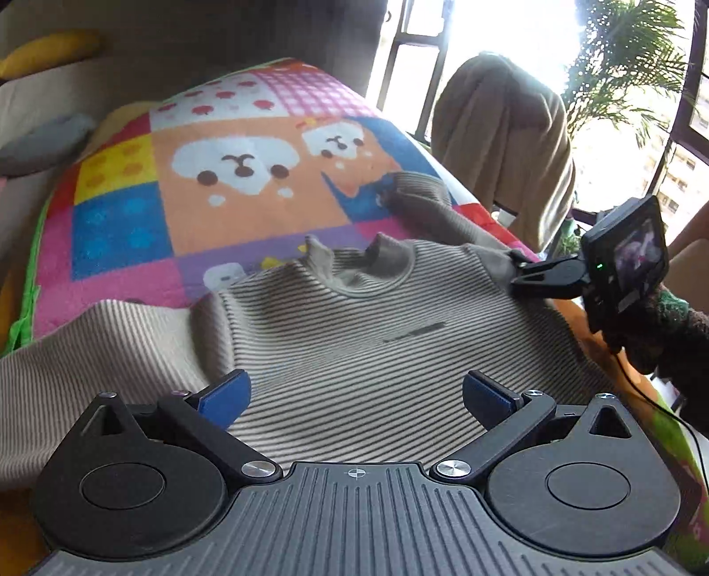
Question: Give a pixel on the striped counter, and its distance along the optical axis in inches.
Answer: I can't see the striped counter here.

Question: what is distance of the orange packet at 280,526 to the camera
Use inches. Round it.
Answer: This photo doesn't show any orange packet.

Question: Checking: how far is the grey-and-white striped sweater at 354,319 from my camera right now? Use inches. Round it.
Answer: Around 10 in.

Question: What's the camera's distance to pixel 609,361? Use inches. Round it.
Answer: Somewhere near 11 in.

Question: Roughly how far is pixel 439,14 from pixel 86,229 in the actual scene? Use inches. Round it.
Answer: 123 in

